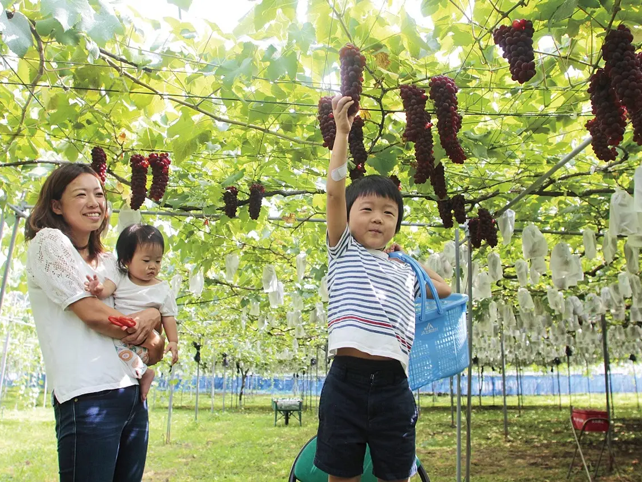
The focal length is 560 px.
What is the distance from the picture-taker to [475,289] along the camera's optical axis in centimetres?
526

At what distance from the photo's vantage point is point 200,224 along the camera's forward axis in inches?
191

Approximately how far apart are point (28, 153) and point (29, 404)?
16.4 m

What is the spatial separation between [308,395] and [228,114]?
28499 mm

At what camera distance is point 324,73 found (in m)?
2.37

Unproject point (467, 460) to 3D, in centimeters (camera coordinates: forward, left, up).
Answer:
(385, -100, -151)

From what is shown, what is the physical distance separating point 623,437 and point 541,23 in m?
10.7

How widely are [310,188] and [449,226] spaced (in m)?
1.03

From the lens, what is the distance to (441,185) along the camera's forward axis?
2.50 m

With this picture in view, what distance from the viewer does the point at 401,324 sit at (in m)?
1.71

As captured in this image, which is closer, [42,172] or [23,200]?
[42,172]

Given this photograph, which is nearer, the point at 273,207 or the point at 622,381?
the point at 273,207

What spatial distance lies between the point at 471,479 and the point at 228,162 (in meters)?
4.84

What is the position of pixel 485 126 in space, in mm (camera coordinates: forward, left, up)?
(3164, -927, 647)

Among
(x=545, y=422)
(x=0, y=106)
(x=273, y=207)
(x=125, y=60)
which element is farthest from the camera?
(x=545, y=422)

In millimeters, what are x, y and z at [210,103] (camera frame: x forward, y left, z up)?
(2651, 527, 656)

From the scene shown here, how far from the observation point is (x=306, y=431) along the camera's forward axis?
1166cm

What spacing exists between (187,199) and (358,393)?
2808 mm

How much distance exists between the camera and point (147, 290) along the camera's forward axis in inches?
71.8

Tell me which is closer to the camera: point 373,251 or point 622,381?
point 373,251

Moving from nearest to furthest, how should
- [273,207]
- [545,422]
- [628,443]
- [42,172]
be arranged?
[42,172]
[273,207]
[628,443]
[545,422]

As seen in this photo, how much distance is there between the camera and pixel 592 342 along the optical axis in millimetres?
10632

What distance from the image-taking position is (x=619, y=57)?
161 cm
